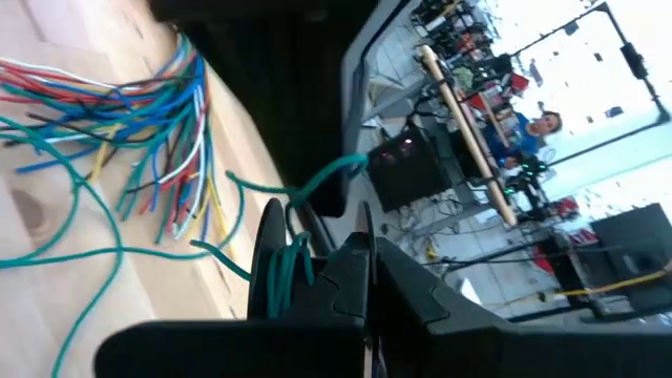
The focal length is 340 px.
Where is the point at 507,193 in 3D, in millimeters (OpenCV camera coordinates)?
(1104, 19, 2199)

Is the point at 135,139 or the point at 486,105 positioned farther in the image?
the point at 486,105

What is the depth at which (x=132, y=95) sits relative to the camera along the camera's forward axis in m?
0.255

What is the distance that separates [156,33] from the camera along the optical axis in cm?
31.6

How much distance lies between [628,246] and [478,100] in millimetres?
1249

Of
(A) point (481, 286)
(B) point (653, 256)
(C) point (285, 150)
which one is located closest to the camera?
(C) point (285, 150)

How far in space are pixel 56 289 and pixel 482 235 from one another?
3131 mm

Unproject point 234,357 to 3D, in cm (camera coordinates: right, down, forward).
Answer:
(-1.1, 1.7, 3.5)

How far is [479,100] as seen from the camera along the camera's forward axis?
219.9 cm

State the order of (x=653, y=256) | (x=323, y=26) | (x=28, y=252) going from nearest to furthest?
(x=323, y=26) < (x=28, y=252) < (x=653, y=256)

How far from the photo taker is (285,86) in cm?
9.8

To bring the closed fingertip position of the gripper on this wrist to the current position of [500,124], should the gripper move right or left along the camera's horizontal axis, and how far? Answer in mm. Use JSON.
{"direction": "right", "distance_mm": 1029}

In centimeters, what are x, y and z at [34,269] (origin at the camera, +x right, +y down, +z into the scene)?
(-15.9, 4.1, 17.7)

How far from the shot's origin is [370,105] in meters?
3.162

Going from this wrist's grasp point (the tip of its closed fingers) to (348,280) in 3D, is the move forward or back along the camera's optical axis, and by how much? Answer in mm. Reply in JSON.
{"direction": "back", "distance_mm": 37}

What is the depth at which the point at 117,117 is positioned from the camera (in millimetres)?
236

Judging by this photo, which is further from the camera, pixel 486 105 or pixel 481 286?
pixel 481 286

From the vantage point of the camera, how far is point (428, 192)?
235.1 cm

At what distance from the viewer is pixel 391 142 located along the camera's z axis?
2.451 m

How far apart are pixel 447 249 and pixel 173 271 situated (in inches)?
118.09

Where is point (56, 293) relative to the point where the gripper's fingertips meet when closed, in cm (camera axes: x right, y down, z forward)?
(-16.1, 3.6, 7.1)

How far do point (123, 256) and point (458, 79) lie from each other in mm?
2241

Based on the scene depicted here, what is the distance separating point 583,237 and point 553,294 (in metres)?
0.414

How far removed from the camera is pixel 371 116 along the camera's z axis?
9.003 feet

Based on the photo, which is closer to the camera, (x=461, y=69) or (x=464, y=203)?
(x=461, y=69)

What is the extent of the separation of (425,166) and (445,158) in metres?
0.155

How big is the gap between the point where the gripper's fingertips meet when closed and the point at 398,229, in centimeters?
245.2
